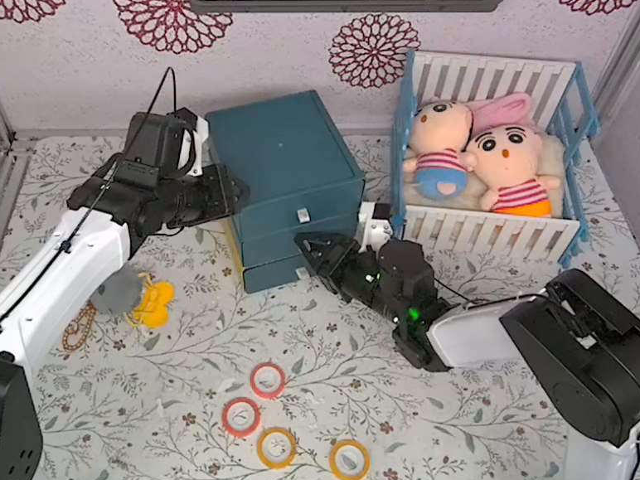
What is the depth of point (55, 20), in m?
1.087
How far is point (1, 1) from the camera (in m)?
1.054
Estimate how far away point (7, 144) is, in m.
1.264
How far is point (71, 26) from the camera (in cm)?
109.5
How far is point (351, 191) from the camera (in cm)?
88.4
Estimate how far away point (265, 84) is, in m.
1.210
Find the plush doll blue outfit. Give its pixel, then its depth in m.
(442, 132), 1.051 m
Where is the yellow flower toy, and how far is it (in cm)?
(153, 311), 98.9 cm
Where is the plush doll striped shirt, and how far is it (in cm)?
(503, 161), 100.1 cm
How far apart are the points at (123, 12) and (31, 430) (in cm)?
78.1
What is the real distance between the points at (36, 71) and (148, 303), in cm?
50.2
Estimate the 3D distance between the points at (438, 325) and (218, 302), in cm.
39.5
